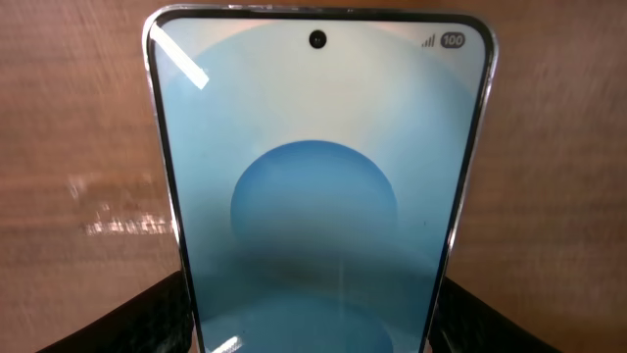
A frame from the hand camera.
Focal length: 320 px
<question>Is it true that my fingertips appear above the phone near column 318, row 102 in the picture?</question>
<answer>no</answer>
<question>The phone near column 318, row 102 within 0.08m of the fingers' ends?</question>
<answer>yes</answer>
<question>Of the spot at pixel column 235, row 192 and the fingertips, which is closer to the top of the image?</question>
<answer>the spot at pixel column 235, row 192</answer>
